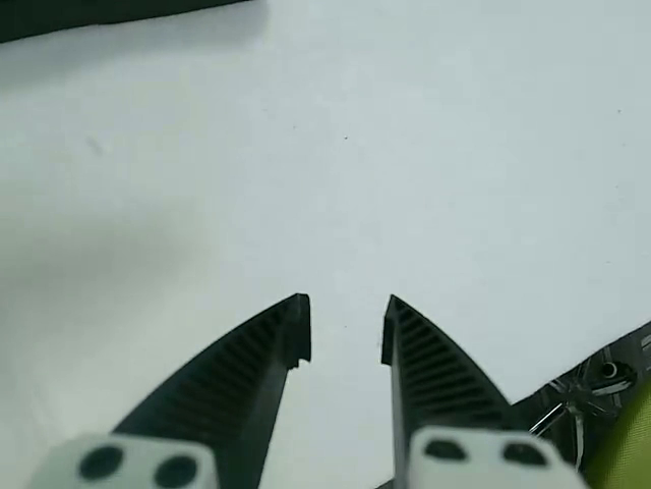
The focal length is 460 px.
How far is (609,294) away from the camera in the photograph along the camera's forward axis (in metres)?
0.26

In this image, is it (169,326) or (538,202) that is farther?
(538,202)

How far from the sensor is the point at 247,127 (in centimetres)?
18.7

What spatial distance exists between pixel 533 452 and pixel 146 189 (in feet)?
0.51

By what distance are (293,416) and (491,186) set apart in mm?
144

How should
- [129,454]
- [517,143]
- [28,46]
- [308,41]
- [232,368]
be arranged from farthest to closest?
[517,143] → [308,41] → [28,46] → [232,368] → [129,454]

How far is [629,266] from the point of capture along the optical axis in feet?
0.85

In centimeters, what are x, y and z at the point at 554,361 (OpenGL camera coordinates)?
(12.0, -6.3, -25.1)

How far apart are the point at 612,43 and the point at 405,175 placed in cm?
13.7

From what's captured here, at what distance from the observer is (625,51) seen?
0.795 ft

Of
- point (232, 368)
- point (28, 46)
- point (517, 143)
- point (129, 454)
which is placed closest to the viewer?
point (129, 454)

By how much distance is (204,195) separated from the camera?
18.5cm

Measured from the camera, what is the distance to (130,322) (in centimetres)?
18.1

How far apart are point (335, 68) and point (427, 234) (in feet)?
0.28

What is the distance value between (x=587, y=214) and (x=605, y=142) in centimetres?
3.9

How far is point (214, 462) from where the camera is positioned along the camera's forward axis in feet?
0.24

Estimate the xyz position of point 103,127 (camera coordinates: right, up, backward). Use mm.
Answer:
(-86, 43, -171)

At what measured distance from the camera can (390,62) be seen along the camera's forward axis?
20.3cm

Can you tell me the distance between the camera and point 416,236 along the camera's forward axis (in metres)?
0.22

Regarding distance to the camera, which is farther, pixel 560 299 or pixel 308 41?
pixel 560 299

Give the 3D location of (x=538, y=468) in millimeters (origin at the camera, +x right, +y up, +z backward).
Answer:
(32, -35, -72)

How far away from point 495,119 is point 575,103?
0.160ft
